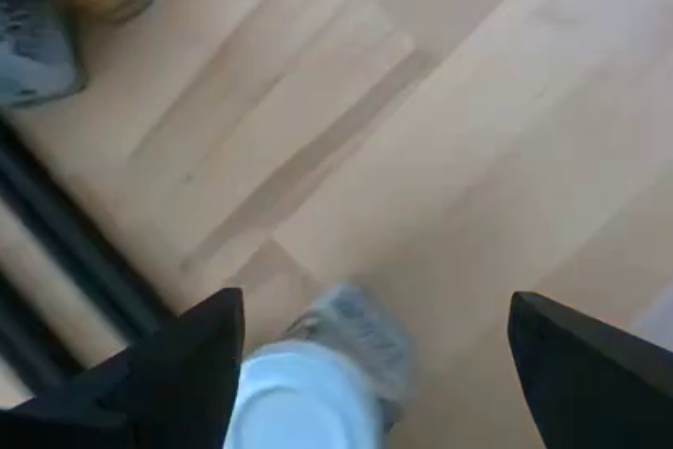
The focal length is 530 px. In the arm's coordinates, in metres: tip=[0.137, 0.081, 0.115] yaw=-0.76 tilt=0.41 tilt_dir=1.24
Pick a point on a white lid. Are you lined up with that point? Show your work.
White lid: pixel (301, 448)
Going straight down, the gripper lands at: (392, 274)
Offset right in the image: about -0.019 m
Offset up in the image: about -0.037 m
Image right, in the arm's axes = (cos(yaw), sin(yaw)) = (cos(-0.76), sin(-0.76)) = (0.725, -0.689)
Image up, in the arm's axes = (-sin(yaw), cos(yaw)) = (0.689, 0.725)
Move = offset right * image right + offset up * image up = -0.019 * (0.725, -0.689) + (-0.037) * (0.689, 0.725) = (-0.039, -0.014) m
Target = tip + move = (0.137, 0.081) + (-0.039, -0.014) = (0.098, 0.067) m
Distance to move = sqrt((-0.039)^2 + (-0.014)^2) = 0.041 m
Lined up (within 0.02 m)? 0.041 >= 0.02, so no
